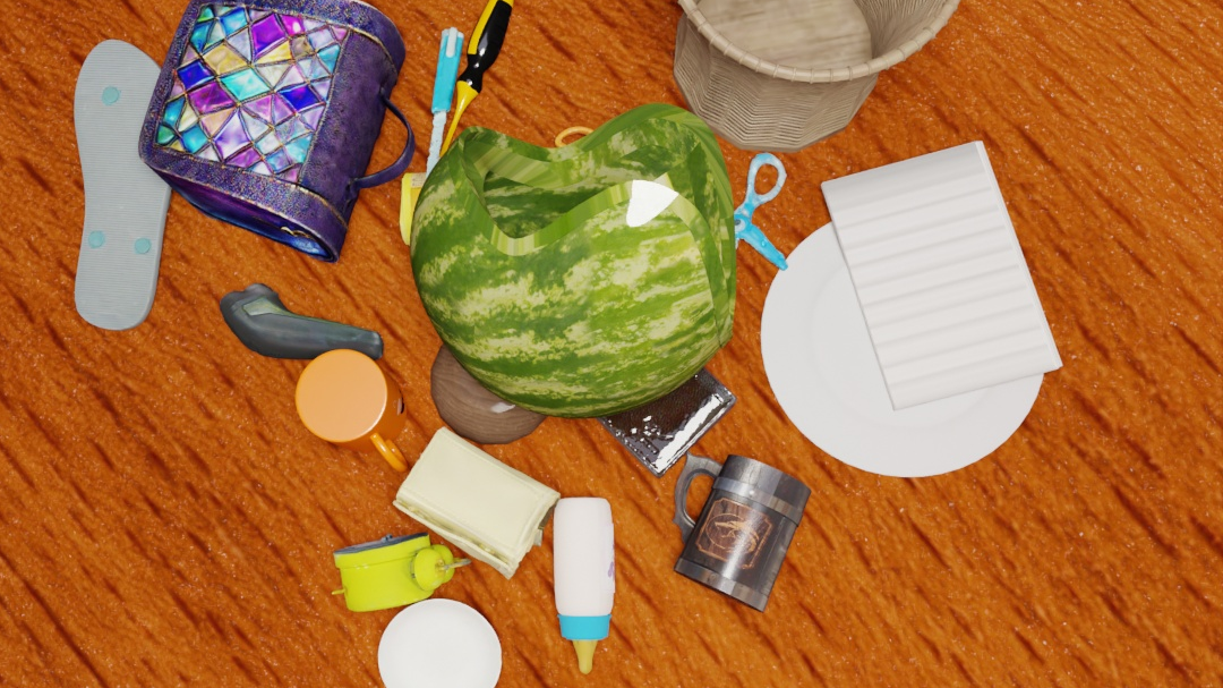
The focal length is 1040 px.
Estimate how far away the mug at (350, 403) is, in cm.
89.7
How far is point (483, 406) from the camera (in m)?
0.91
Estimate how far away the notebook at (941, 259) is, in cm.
89.8
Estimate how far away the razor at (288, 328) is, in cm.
94.3
